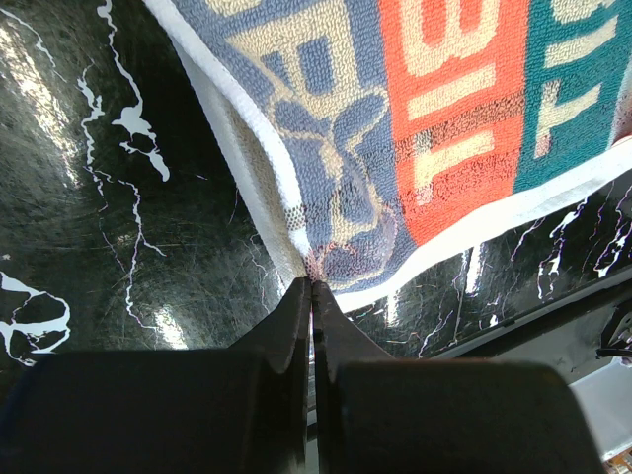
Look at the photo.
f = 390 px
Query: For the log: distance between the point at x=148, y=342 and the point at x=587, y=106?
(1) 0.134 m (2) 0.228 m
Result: 2
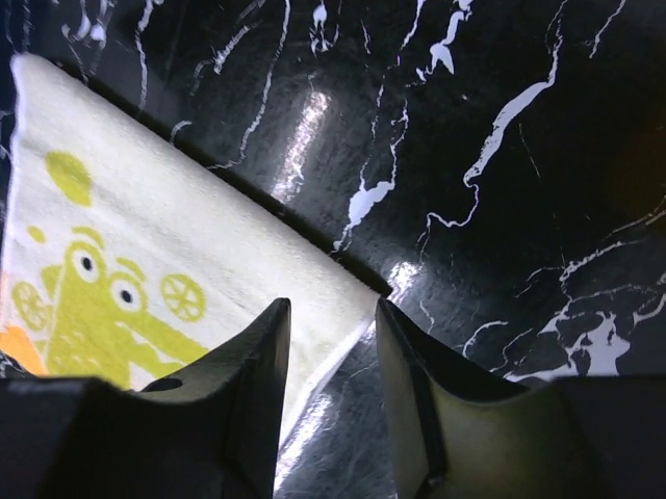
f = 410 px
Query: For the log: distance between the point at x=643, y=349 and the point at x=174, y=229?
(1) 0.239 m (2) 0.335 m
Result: 1
